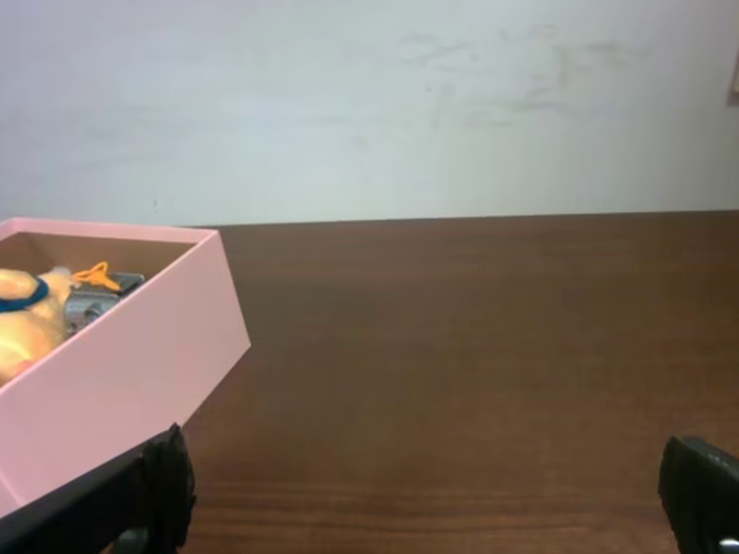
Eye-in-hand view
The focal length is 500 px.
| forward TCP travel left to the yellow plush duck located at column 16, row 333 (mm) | 211 |
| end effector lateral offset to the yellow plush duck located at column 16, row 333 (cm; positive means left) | +27.9 |
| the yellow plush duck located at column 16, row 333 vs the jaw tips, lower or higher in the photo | higher |
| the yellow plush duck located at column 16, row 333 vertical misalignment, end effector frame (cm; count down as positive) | +10.1 |
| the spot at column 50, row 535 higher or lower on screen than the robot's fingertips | lower |
